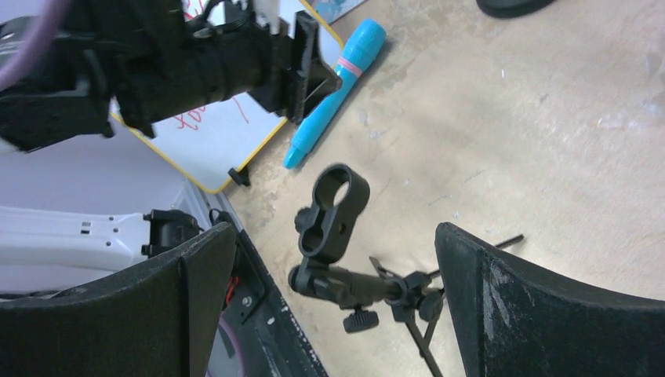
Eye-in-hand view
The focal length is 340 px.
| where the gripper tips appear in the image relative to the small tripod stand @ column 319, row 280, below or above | above |
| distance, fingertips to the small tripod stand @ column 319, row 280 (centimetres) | 4 |
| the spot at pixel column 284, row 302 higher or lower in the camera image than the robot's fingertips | lower |
